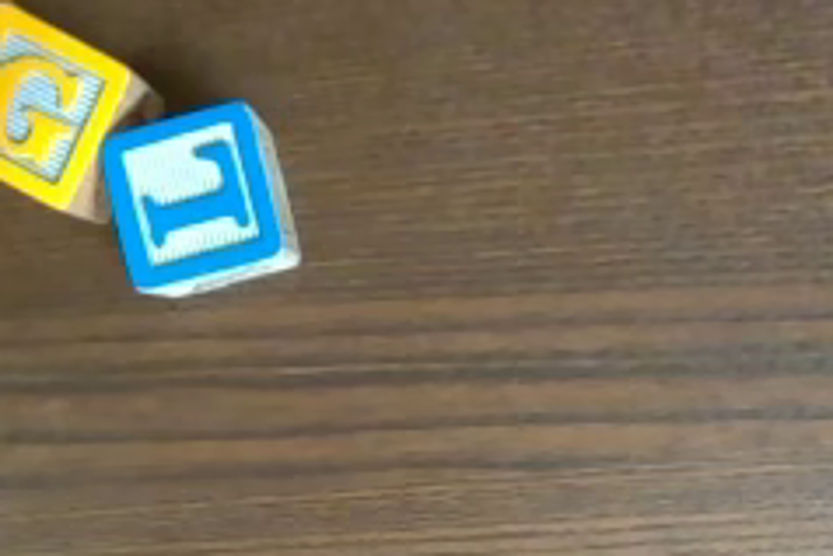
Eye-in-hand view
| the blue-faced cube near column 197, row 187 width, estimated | 3 cm. |
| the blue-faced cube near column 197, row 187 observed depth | 22 cm. |
